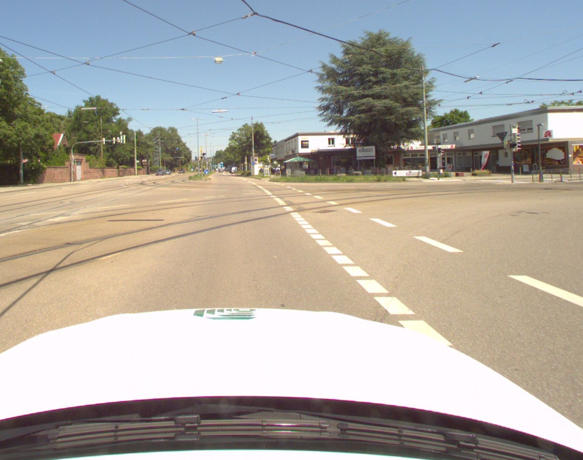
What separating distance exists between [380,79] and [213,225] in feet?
139

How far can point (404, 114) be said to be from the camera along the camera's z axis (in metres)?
45.6

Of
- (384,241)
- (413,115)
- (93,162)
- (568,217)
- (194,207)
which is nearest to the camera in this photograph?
(384,241)

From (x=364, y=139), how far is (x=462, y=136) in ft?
52.9

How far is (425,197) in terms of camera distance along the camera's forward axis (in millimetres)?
18909

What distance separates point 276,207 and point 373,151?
121 feet

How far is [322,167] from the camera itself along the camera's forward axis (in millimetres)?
60860

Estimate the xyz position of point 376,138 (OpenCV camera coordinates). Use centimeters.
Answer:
(984, -1095, 4749)

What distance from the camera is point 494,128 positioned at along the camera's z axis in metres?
51.9

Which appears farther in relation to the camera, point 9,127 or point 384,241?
point 9,127

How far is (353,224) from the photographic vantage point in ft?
35.0

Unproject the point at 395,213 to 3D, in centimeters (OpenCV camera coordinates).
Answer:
(316, -61, 1312)

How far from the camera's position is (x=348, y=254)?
714cm

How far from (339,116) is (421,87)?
10381 mm

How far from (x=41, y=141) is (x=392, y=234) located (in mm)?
41718

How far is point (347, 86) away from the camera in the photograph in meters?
48.6

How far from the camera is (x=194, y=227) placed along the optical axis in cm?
987

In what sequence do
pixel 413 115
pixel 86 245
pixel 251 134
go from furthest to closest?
pixel 251 134, pixel 413 115, pixel 86 245

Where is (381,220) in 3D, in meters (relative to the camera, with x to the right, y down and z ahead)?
(2.39, -0.32, 11.36)

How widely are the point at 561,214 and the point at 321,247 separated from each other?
8844 mm

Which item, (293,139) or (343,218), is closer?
(343,218)

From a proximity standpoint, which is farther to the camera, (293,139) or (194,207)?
(293,139)

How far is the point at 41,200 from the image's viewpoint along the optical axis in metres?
19.4
